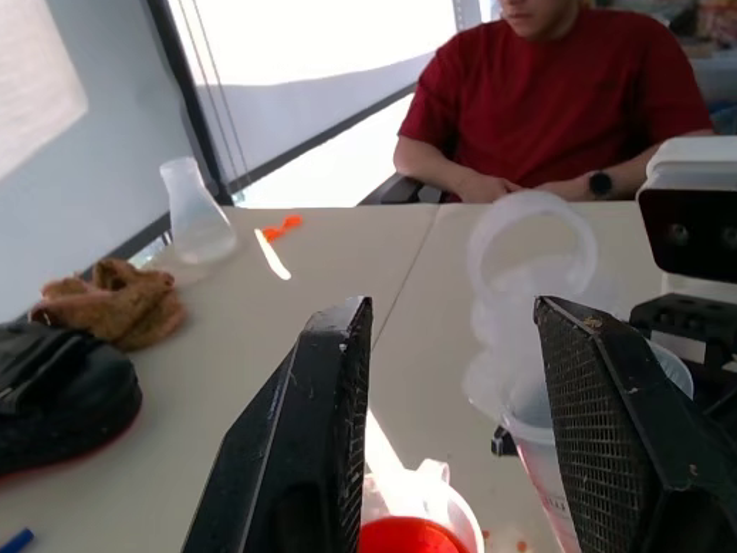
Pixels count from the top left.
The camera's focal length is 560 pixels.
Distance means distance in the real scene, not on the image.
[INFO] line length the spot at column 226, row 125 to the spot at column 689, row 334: 117.8 cm.
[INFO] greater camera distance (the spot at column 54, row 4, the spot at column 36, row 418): The spot at column 54, row 4.
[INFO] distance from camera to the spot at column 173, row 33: 108.2 cm.
